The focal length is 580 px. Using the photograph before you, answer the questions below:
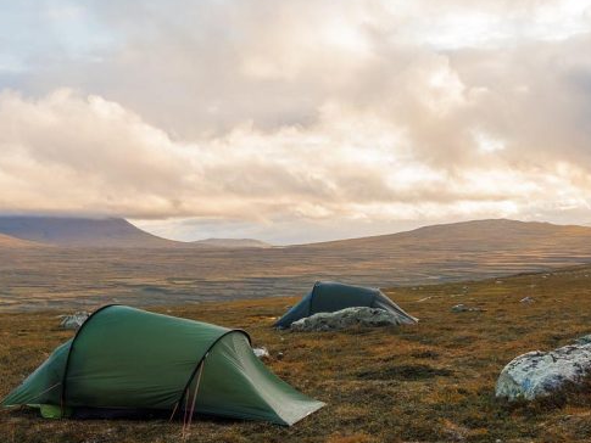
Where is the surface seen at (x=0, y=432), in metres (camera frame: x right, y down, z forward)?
(-6.94, 4.98, 13.14)

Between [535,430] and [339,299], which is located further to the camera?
[339,299]

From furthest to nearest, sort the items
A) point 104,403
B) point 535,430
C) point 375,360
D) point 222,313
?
point 222,313
point 375,360
point 104,403
point 535,430

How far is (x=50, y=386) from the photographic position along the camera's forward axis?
14.6 metres

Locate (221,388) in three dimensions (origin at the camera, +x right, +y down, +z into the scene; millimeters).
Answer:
(-1805, 4083, 13729)

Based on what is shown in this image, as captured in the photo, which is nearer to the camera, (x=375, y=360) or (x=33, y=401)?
(x=33, y=401)

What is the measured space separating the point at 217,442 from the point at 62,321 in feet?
108

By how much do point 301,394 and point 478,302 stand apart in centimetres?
3122

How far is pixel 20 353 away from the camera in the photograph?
998 inches

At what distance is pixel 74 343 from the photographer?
48.8 feet

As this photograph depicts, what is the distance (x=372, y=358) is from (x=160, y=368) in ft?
30.6

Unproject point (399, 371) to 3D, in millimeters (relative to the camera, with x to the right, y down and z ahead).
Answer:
(3309, 4837, 18241)

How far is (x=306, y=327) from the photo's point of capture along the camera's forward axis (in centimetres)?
2964

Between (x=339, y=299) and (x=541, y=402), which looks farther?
(x=339, y=299)

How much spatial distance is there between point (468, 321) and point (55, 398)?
22155mm

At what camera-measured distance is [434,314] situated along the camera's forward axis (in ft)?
119

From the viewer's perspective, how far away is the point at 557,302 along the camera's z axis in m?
38.7

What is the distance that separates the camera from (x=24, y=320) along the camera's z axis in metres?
50.9

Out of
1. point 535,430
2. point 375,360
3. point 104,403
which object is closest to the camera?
point 535,430

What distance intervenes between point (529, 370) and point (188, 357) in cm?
832

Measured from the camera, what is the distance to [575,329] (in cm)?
2500

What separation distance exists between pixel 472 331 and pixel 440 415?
1439 cm

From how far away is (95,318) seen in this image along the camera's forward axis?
15520 mm
